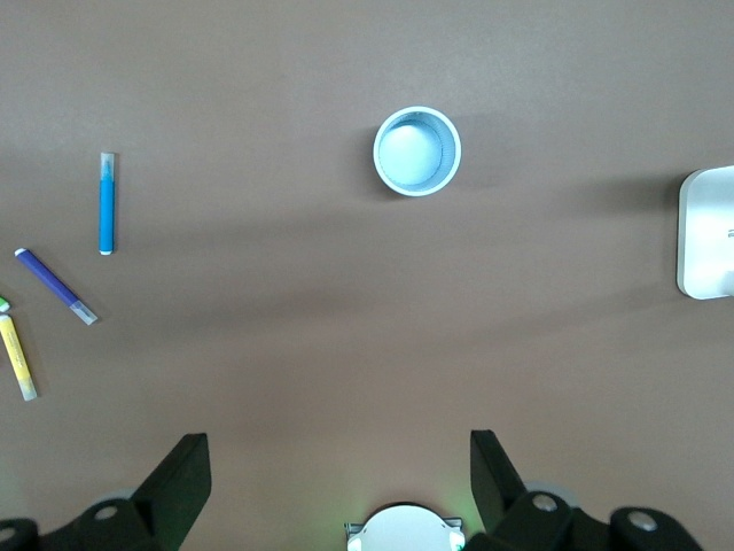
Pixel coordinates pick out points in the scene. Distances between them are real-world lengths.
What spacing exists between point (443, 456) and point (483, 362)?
6.57 inches

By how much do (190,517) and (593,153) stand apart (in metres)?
0.573

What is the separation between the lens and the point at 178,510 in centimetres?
12.4

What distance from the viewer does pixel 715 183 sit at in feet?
1.762

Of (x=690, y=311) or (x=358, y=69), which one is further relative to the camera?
(x=690, y=311)

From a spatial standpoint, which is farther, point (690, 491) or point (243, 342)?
point (690, 491)

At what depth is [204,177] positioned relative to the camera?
563mm

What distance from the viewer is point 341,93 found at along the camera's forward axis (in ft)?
1.742

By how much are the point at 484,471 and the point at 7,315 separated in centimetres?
73.6

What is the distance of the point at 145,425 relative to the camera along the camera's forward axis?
26.38 inches

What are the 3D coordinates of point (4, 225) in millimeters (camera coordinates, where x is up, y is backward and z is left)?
(69, -586, 488)

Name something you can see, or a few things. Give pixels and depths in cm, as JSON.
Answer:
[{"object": "blue marker", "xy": [108, 203], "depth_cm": 56.7}, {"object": "blue cup", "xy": [415, 152], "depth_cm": 54.2}, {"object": "white stand", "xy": [707, 237], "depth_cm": 55.6}]

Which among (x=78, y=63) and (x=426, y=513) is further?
(x=426, y=513)

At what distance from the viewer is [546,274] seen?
58.9cm

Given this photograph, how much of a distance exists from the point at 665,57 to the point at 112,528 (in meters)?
0.655

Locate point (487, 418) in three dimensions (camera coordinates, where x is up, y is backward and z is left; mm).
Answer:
(-208, -653, -174)

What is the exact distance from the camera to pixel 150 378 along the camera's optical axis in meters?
0.647

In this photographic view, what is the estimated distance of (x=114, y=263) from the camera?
0.598 m
